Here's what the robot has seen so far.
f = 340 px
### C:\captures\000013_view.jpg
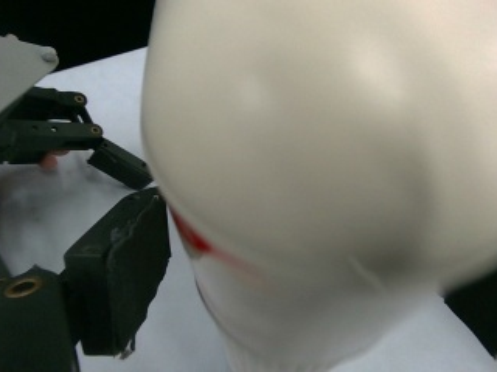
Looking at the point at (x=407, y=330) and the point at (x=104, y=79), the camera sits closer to the point at (x=407, y=330).
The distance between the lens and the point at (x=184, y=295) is 200 mm.
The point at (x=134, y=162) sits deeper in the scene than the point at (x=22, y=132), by 39 mm.
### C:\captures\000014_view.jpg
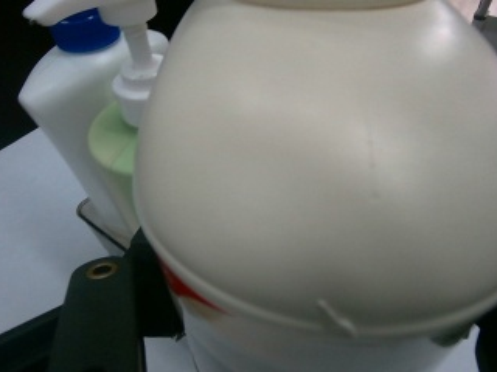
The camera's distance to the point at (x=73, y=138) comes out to 214 mm.
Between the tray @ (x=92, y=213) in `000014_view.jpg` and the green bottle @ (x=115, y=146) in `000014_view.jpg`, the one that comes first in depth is the green bottle.
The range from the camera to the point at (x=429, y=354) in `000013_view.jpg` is 176 mm.
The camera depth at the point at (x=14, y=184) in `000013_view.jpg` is 252 mm.
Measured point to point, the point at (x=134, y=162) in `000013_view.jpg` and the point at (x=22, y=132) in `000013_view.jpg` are 63 mm apart.
